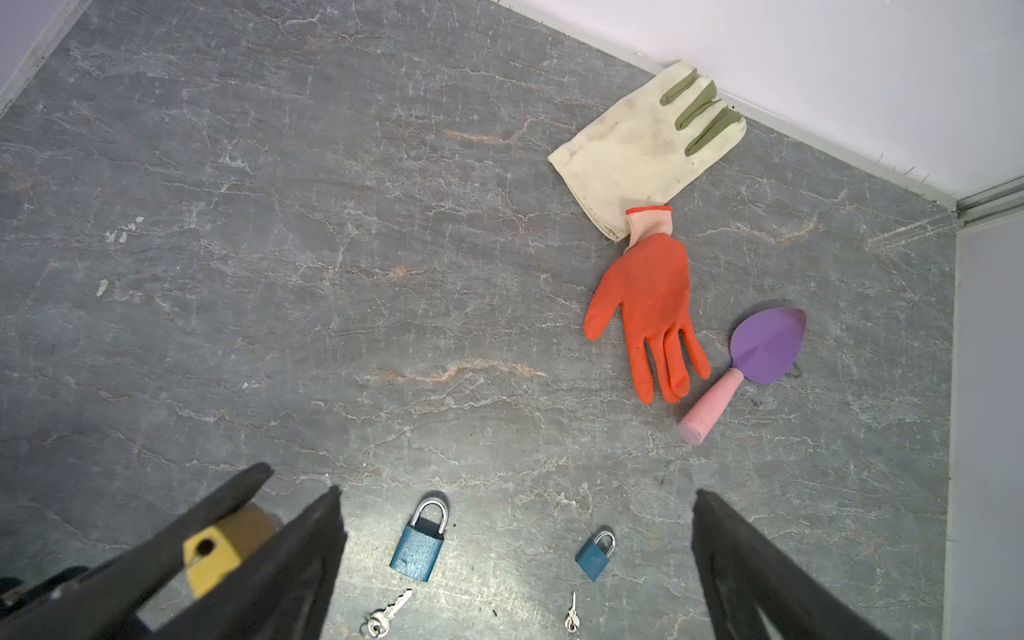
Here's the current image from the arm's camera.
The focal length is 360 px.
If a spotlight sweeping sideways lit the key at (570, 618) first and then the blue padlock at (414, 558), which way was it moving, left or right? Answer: left
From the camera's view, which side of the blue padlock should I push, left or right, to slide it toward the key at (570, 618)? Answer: left
